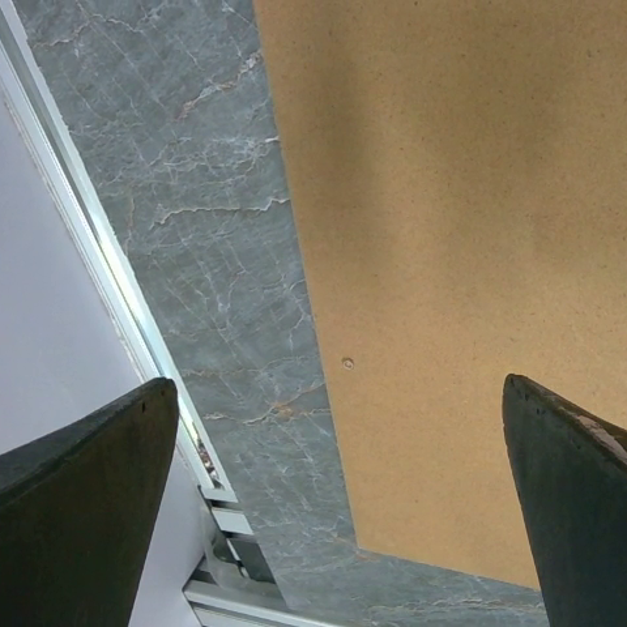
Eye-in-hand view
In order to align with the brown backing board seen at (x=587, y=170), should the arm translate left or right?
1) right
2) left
1
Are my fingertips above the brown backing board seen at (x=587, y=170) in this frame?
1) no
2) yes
1
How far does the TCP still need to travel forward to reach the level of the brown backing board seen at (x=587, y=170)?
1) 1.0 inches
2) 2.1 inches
2
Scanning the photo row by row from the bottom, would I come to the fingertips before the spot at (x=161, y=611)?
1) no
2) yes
1
